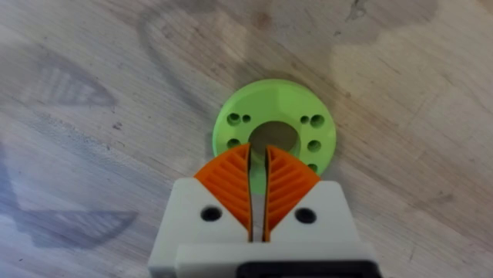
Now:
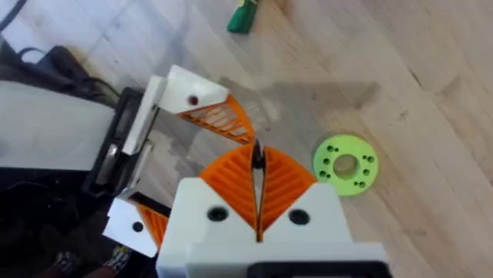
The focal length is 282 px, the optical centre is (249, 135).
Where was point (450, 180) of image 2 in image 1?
[480, 97]
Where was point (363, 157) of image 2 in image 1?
[303, 119]
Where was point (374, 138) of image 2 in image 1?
[314, 71]
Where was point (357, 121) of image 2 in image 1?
[270, 50]
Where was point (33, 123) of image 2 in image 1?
out of view
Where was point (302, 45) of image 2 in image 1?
out of view
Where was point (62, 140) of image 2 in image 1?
out of view
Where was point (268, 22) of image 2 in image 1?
out of view
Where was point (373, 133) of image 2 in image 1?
[307, 62]
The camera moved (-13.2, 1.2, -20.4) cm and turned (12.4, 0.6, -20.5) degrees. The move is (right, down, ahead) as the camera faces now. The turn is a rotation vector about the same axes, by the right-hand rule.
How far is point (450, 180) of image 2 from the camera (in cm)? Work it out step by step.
In image 1: (480, 97)
Lens distortion: small
Corrected for the turn = (480, 97) rotated by (-12.4, -0.6, 20.5) degrees = (469, 241)
Parallax in y = 241 - 180 = 61 px
Pixels from centre = 241 - 135 = 106 px
Depth = (focal length * move down - pixels from centre * move ahead) / parallax = (282 * 1.2 - 106 * (-20.4)) / 61 = (338.4 - (-2162.4)) / 61 = 2500.8 / 61 = 41.0 cm
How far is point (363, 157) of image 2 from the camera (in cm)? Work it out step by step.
In image 1: (303, 119)
Lens distortion: small
Corrected for the turn = (303, 119) rotated by (-12.4, -0.6, 20.5) degrees = (292, 199)
Parallax in x = 292 - 363 = -71 px
Pixels from centre = 292 - 249 = 43 px
Depth = (focal length * move right - pixels from centre * move ahead) / parallax = (282 * (-13.2) - 43 * (-20.4)) / (-71) = (-3722.4 - (-877.2)) / (-71) = -2845.2 / (-71) = 40.1 cm
